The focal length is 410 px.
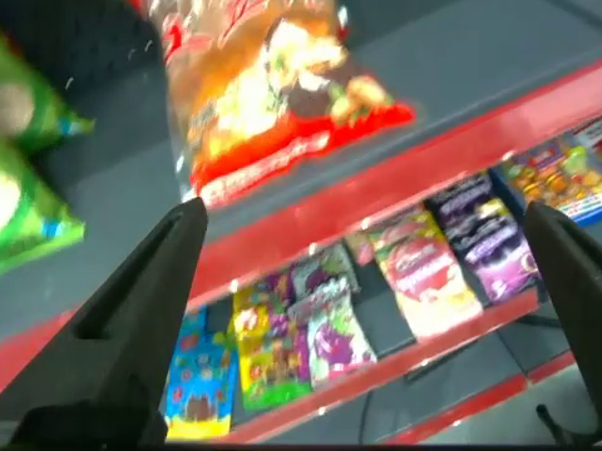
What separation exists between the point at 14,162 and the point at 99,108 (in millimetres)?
133

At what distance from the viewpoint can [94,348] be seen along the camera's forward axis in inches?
3.10

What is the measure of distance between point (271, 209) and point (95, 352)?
23.0cm

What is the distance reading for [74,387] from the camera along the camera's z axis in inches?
2.79

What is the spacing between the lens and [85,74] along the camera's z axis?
19.15 inches

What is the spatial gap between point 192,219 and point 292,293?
0.62 meters

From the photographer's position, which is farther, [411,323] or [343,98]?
[411,323]

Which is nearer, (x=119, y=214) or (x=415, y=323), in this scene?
(x=119, y=214)

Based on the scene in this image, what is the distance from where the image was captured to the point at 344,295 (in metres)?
0.67

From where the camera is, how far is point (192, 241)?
11.7cm

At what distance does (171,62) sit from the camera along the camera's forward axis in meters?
0.33

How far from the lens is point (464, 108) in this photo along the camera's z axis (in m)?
0.30

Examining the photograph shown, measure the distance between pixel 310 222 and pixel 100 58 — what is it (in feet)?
1.10

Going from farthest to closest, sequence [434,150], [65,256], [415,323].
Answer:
[415,323]
[65,256]
[434,150]

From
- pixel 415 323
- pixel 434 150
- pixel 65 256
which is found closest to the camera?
pixel 434 150

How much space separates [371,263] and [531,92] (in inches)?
18.11

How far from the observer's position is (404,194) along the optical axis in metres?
0.31

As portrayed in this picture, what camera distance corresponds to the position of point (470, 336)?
0.63 metres

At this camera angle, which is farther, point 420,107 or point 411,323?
point 411,323

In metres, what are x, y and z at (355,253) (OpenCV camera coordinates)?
(0.100, 0.052, 0.739)

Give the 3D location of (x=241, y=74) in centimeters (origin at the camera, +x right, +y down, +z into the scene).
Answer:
(-4.1, -10.8, 30.5)

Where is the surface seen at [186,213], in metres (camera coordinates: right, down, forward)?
(-0.031, -0.003, 0.118)

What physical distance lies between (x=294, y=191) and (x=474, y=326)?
18.08 inches
